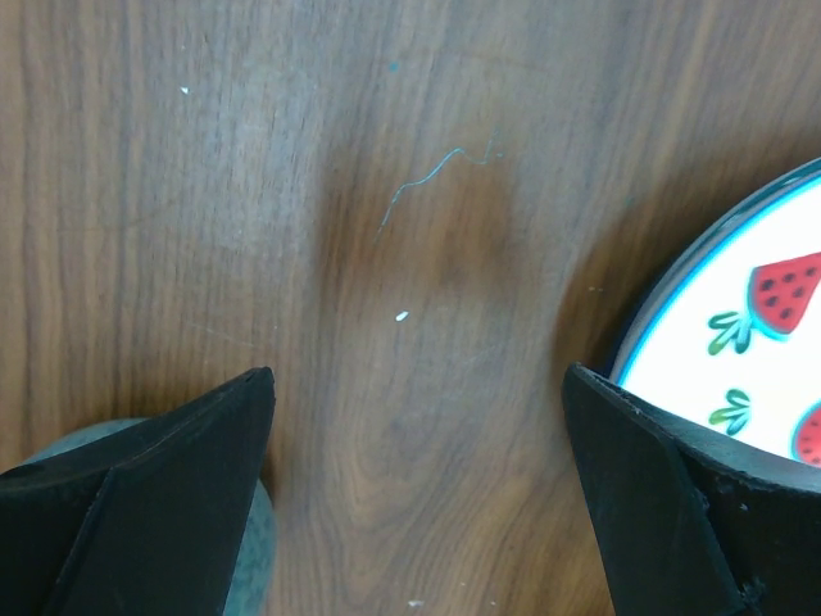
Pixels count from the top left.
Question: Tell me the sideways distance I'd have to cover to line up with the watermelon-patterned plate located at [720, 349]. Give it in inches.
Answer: Should be 4.3in right.

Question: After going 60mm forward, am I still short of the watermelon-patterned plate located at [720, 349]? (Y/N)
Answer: N

